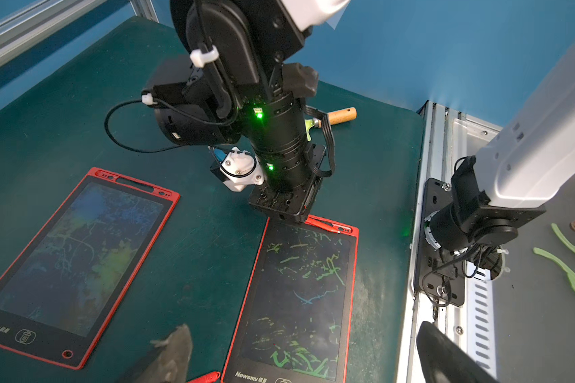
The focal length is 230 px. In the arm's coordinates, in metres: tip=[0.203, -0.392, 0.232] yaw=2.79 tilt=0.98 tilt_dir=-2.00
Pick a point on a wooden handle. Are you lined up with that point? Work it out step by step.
Wooden handle: at (346, 114)
Spot straight below the gripper: (283, 332)
Gap right in the picture ≈ 0.107 m
Gap up in the picture ≈ 0.345 m
Picture right, in the arm's axes = (cos(yaw), sin(yaw)) = (cos(2.79), sin(2.79)) = (-0.939, 0.344)
Picture up, in the arm's axes = (-sin(yaw), cos(yaw)) = (-0.344, -0.939)
Move = gap right × picture right + gap up × picture up = 0.107 × (-0.939, 0.344) + 0.345 × (-0.344, -0.939) = (-0.219, -0.287) m
New position = tip + move = (0.203, -0.392) + (-0.219, -0.287) = (-0.016, -0.679) m
Distance to move = √((-0.219)² + (-0.287)²) = 0.361 m
Lined up (within 0.02 m)? 0.361 ≥ 0.02, so no
